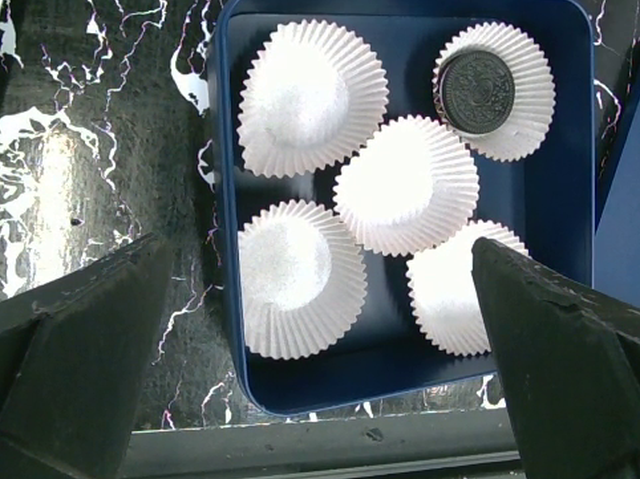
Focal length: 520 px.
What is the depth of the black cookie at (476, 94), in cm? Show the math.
Real size ≈ 4.6 cm
Endpoints: (476, 51), (476, 134)
Apparent size = 134 - 51 = 83 px
Distance from the camera = focal length × real size / apparent size = 520 × 4.6 / 83 = 28.8 cm
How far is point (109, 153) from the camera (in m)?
0.25
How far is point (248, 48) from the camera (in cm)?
26.0
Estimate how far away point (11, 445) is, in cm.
7.3
